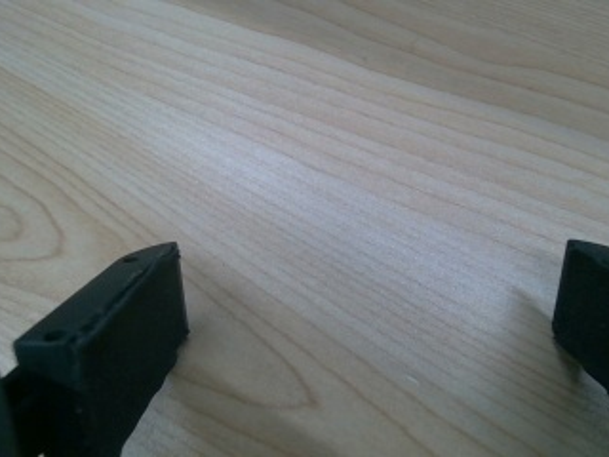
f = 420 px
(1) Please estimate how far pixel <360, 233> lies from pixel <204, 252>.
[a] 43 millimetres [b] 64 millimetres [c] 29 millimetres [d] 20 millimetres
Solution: [a]
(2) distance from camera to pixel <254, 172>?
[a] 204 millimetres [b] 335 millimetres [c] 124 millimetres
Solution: [c]
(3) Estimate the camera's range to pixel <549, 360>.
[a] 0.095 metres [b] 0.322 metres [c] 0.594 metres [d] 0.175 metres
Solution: [a]
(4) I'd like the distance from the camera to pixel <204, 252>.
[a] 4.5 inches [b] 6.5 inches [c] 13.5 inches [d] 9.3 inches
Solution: [a]
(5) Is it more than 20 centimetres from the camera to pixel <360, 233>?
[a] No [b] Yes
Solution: [a]
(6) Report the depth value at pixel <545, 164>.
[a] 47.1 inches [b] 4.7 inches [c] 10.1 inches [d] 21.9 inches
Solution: [b]
